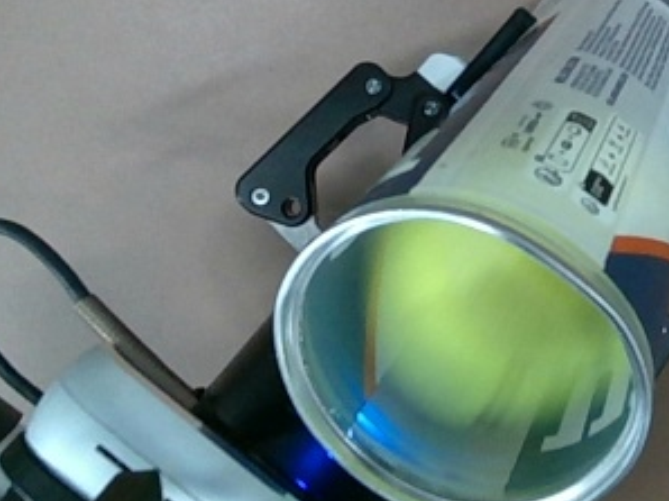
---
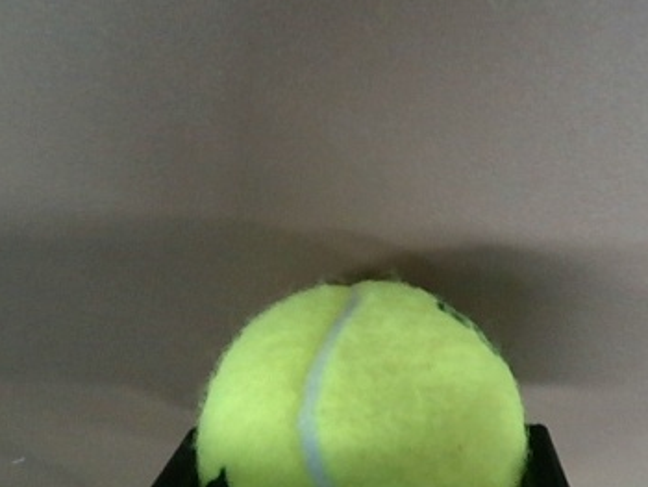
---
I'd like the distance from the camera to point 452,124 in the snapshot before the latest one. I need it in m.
0.197
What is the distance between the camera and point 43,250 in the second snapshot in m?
0.168
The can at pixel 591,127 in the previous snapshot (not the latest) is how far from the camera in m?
0.186
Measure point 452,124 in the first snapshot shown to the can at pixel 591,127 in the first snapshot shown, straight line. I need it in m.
0.032
